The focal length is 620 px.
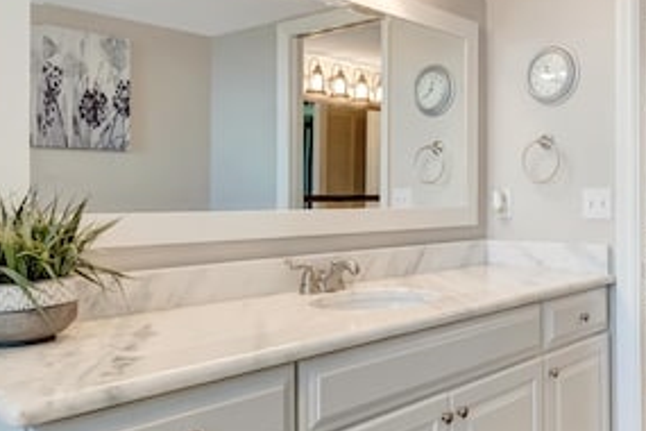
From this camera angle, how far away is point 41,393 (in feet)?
3.28

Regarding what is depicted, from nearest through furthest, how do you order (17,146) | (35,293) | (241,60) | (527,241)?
(35,293) → (17,146) → (241,60) → (527,241)

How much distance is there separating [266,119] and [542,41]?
1.17 metres

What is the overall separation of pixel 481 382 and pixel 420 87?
1190mm

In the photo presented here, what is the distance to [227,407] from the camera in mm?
1181

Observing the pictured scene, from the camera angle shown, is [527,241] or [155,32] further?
[527,241]

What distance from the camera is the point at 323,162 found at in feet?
6.94

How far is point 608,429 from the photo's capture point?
2.14 meters

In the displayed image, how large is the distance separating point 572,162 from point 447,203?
51 cm

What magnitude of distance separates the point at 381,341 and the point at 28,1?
109 cm

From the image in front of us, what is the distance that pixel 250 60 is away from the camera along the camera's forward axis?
1.93 meters

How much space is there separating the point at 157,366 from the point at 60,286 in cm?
30

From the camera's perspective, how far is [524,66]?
240 cm

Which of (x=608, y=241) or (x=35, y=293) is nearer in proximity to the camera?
(x=35, y=293)

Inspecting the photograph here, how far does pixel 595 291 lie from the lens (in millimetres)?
2063

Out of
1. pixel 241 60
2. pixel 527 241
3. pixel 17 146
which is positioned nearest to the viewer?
pixel 17 146

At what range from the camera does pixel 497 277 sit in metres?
2.12

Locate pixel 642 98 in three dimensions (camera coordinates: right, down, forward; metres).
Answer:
(1.17, -0.42, 2.07)

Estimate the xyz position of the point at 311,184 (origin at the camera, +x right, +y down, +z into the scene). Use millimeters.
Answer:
(-17, -101, 2071)

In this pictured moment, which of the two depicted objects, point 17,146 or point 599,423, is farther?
point 599,423

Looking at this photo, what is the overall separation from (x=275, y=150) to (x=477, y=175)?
3.09ft

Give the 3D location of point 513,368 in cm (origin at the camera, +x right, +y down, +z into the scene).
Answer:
(56, 45, 175)

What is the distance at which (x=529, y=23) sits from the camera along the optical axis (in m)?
2.38
